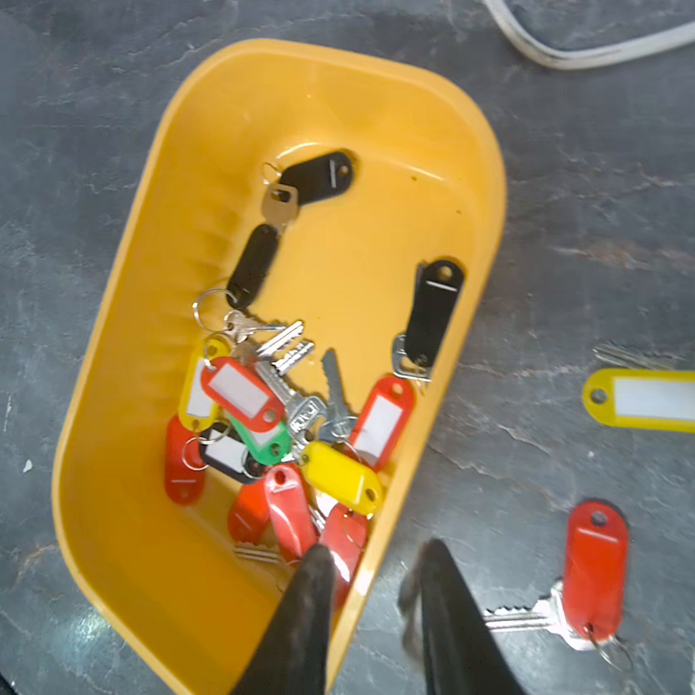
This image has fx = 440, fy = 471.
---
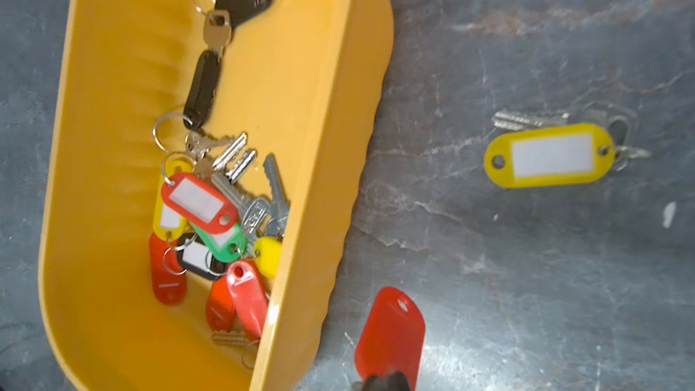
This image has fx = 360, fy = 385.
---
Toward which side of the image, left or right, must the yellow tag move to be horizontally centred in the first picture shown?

left

